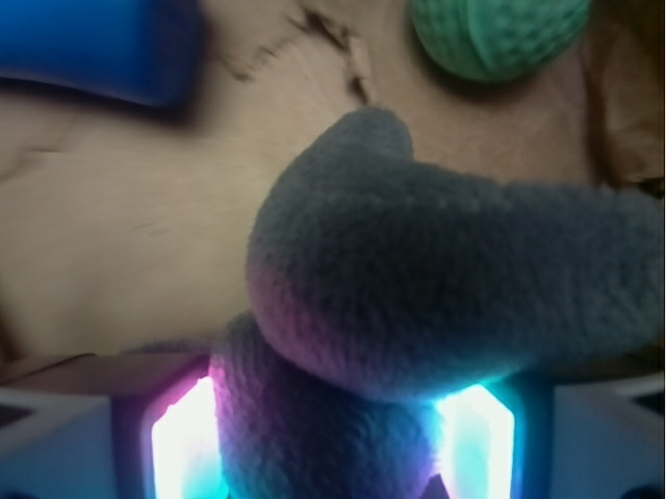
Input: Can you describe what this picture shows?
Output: A close-up shows a fuzzy gray stuffed toy between the glowing parts of a gripper, with a blue object and a green ball behind it.
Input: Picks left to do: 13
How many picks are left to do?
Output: 13 picks
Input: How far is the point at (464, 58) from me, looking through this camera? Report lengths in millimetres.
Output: 71 mm
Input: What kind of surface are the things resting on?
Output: They are on a tan-brown surface with dark, crack-like marks.
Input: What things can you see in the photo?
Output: A gray plush toy, a textured green ball, a blue object and parts of a gripper with bright lights are in view.
